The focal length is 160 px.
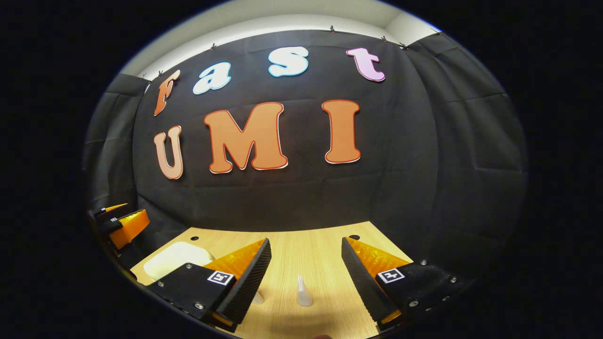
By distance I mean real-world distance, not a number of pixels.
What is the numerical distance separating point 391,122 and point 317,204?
58.0 centimetres

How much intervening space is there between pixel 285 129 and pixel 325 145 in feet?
0.590

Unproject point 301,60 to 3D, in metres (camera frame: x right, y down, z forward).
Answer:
(-0.001, -0.588, 0.512)

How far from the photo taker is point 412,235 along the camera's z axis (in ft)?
2.005

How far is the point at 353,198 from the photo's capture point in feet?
2.282

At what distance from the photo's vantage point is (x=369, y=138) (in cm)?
62.3

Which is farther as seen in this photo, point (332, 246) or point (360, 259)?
point (332, 246)

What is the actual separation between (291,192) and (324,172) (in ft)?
0.584

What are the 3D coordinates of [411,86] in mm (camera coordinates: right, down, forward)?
(572, -519, 506)

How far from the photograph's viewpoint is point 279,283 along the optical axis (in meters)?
0.368

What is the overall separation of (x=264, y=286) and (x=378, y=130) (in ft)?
2.739

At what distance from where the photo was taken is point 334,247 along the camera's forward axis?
55.4 cm

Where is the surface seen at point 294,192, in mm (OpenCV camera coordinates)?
(-34, 93, 669)

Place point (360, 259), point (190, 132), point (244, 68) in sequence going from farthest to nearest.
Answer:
point (190, 132) > point (244, 68) > point (360, 259)

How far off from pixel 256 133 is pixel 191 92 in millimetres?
465

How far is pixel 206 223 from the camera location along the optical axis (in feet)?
2.290

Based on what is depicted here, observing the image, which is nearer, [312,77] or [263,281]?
[263,281]

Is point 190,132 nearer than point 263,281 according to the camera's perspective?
No

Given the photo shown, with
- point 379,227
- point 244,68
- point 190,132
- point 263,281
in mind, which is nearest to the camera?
point 263,281

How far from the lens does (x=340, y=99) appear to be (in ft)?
1.872

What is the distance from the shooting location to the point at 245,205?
0.679 meters

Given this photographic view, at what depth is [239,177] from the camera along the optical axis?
63.5 cm

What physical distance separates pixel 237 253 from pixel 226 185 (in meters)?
0.609
